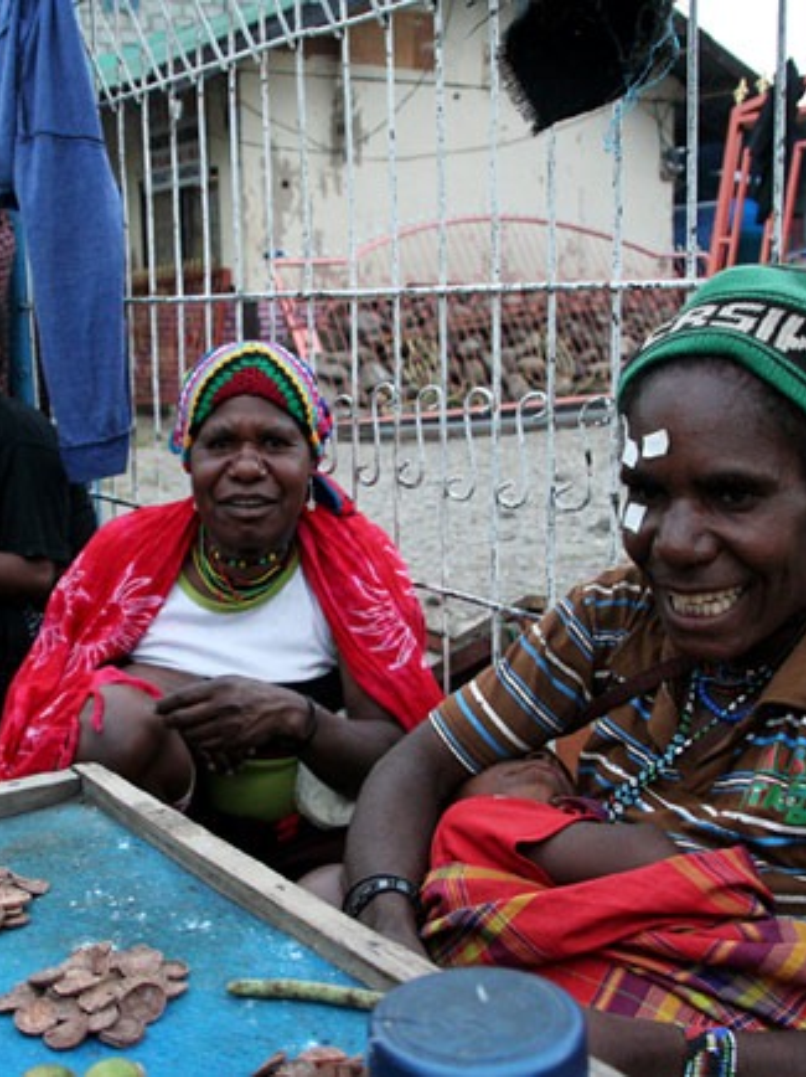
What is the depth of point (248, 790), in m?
2.564
